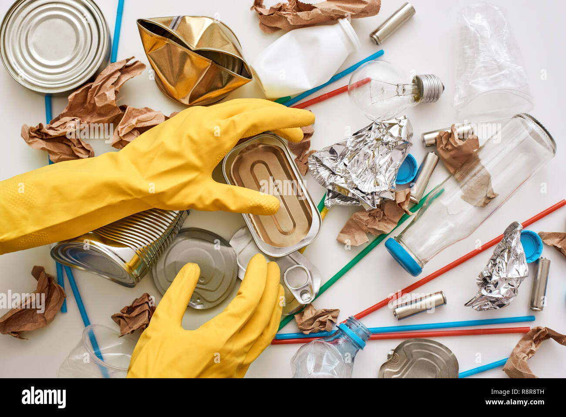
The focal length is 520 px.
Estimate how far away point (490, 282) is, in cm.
46.0
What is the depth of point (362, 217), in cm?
47.3
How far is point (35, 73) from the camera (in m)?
0.46
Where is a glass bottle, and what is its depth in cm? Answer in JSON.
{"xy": [473, 191], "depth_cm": 47.7}
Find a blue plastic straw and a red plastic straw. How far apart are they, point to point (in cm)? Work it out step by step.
Blue plastic straw: at (420, 327), depth ≈ 48.1 cm
Red plastic straw: at (418, 333), depth ≈ 48.0 cm
Gap in the image plane ≈ 0.6 cm
Depth gap = 48.1 - 48.0 = 0.1 cm
Distance = sqrt(gap in the image plane^2 + depth gap^2) = sqrt(0.6^2 + 0.1^2) = 0.6 cm
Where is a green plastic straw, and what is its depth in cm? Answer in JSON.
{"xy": [355, 258], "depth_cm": 48.3}
